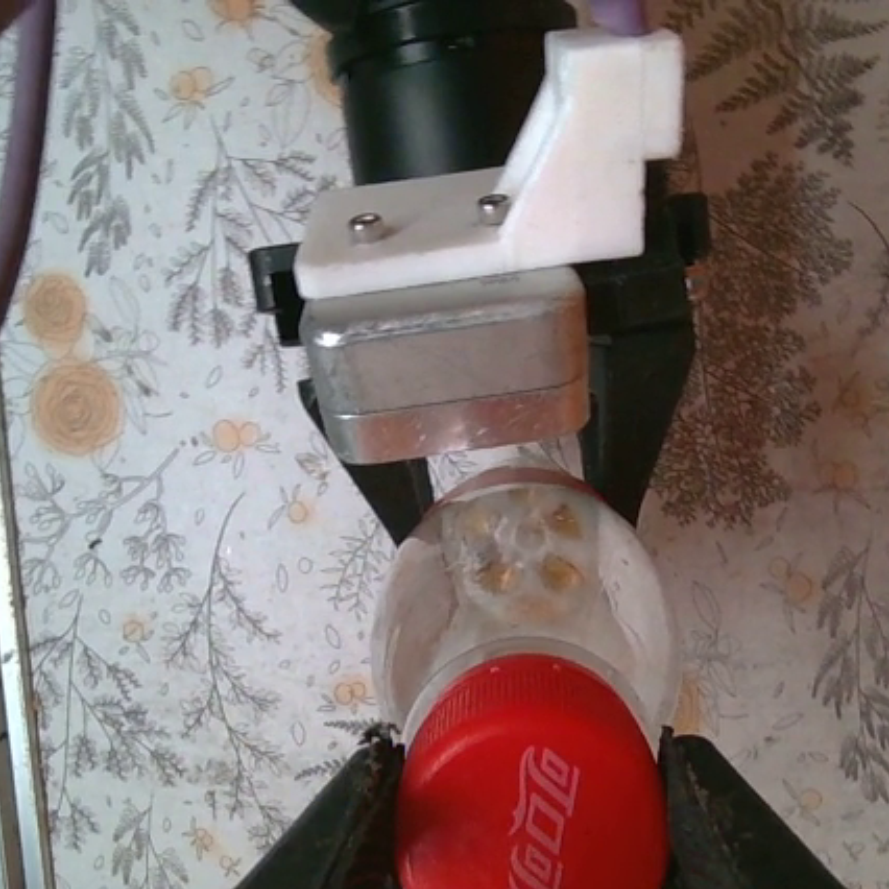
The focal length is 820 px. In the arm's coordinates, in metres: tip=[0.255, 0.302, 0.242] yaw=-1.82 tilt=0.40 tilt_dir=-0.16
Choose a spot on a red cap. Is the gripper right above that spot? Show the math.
Red cap: at (529, 846)
Going straight down, the gripper lands at: (527, 780)
Offset right in the picture ≈ 0.000 m
Offset up in the picture ≈ -0.003 m
Picture right, in the arm's axes = (cos(yaw), sin(yaw)) = (cos(-1.82), sin(-1.82)) = (-0.247, -0.969)
Picture up, in the arm's axes = (-sin(yaw), cos(yaw)) = (0.969, -0.247)
Move = offset right × picture right + offset up × picture up = 0.000 × (-0.247, -0.969) + (-0.003) × (0.969, -0.247) = (-0.003, 0.001) m
Target = tip + move = (0.255, 0.302) + (-0.003, 0.001) = (0.252, 0.303) m
Distance to move = √((-0.003)² + 0.001²) = 0.003 m
Lined up (within 0.02 m)? 0.003 < 0.02, so yes
